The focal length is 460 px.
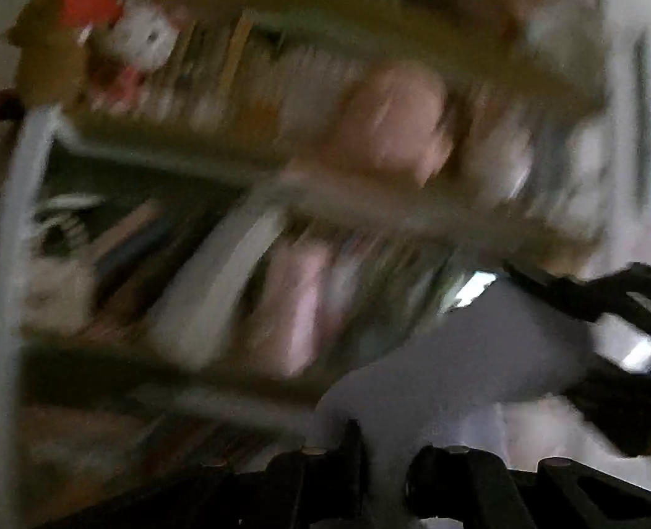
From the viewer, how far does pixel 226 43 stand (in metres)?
0.650

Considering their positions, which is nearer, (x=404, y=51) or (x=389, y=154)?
(x=389, y=154)

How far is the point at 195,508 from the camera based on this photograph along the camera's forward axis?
0.071m

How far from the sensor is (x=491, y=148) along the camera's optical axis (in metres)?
0.648

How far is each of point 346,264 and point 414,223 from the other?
0.118m

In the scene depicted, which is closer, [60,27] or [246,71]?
[60,27]

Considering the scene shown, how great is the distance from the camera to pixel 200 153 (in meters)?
0.596

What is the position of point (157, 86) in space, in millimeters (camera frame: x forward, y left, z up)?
(605, 247, 259)

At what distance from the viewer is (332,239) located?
640mm

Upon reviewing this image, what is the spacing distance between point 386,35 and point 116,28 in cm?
40.0

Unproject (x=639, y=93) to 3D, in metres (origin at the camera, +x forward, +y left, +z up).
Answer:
(1.550, -1.299, 0.784)

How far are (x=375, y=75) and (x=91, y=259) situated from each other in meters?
0.459

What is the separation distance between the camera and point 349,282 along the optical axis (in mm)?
644

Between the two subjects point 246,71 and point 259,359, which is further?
point 246,71

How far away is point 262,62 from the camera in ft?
2.180

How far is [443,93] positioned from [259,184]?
0.977 ft

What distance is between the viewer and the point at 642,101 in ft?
5.074

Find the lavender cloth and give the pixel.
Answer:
(451, 349)
